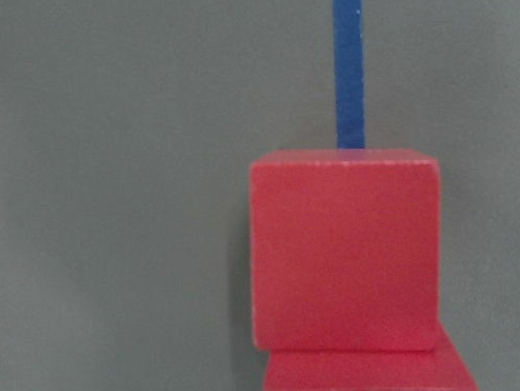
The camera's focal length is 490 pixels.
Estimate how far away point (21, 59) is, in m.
0.173
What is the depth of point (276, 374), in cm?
11.5
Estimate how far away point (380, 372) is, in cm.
11.4
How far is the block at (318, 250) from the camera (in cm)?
12.4
